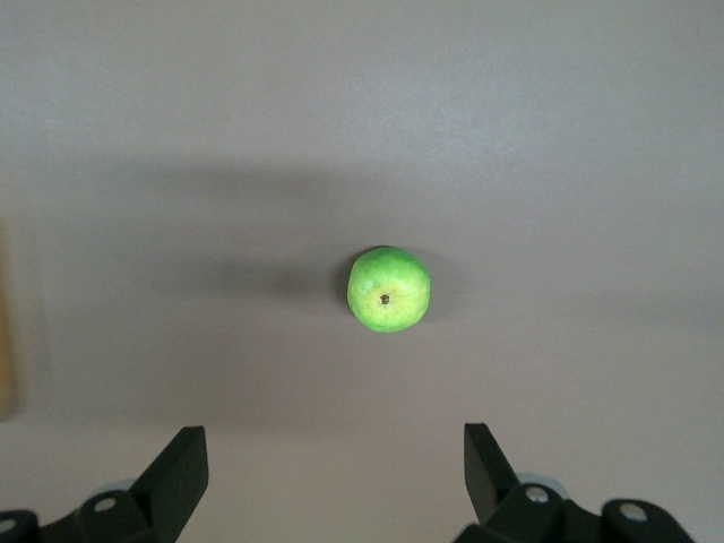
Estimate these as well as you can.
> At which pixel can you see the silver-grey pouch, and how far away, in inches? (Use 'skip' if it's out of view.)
skip
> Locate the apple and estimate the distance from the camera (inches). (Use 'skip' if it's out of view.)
<388, 290>, 15.0 inches
